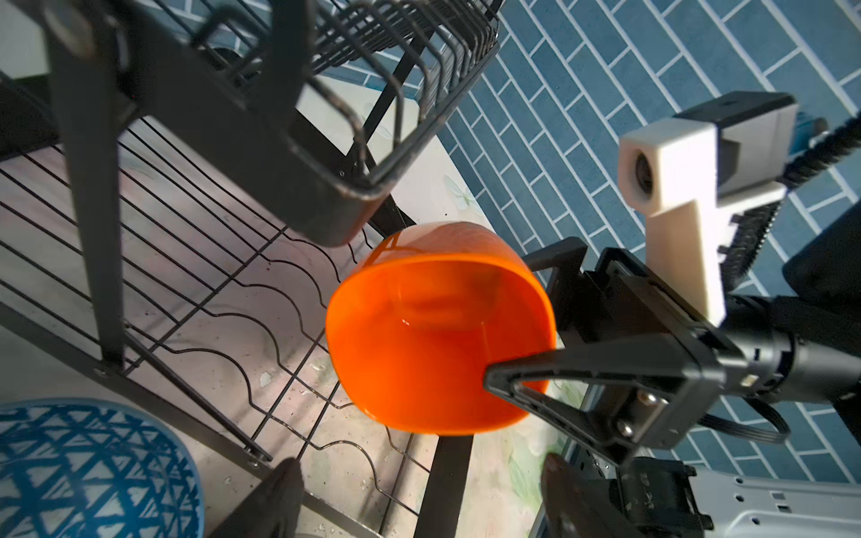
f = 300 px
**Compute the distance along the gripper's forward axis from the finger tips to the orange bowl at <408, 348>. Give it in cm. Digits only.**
9.0

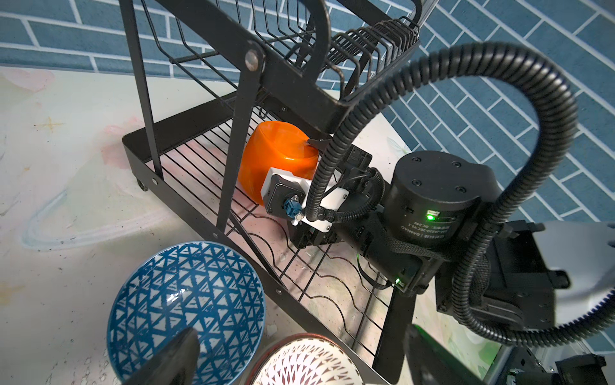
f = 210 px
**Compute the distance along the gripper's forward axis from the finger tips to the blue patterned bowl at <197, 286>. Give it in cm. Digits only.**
11.1

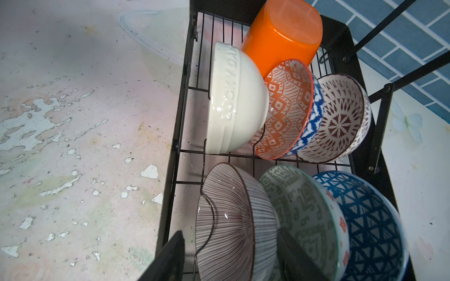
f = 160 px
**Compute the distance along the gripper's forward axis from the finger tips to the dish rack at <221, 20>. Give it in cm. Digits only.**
30.4

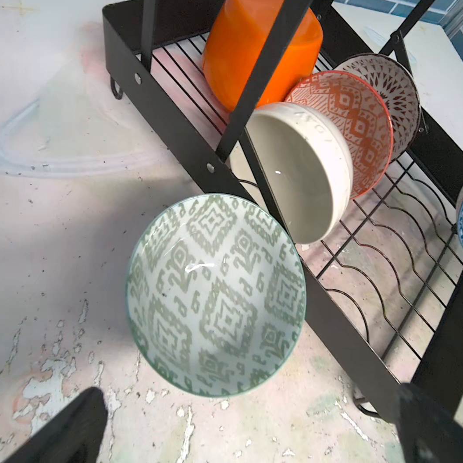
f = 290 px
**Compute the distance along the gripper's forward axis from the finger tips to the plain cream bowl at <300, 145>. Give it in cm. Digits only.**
14.7

